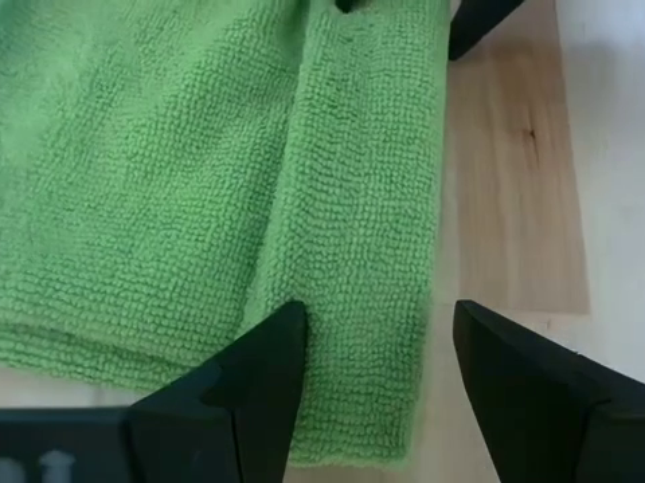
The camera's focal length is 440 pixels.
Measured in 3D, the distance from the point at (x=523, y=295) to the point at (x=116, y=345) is 0.118 m.
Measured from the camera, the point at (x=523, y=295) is 0.127 m away.
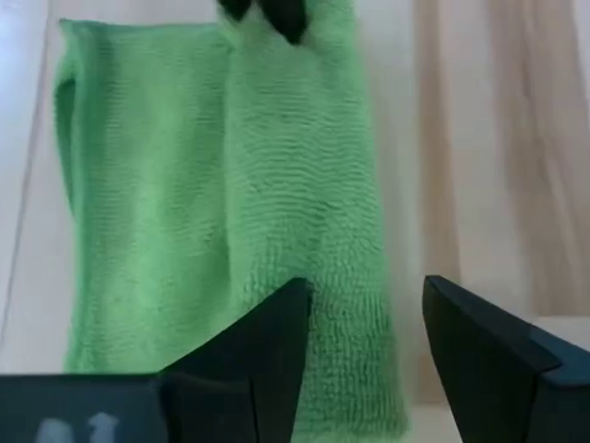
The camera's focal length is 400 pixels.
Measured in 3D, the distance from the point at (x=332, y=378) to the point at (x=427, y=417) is 0.048 m.
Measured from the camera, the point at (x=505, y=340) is 0.065 m away.
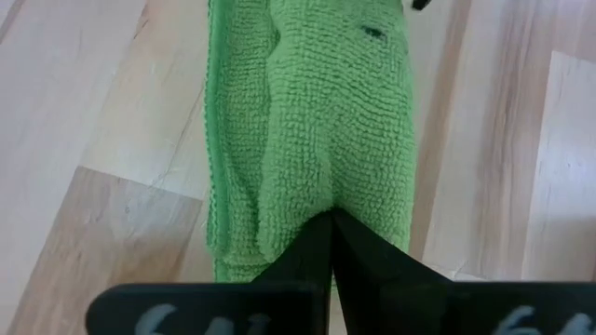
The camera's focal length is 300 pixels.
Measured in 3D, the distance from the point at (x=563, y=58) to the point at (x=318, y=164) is 0.154 m.
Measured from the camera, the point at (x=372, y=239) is 0.079 m away.
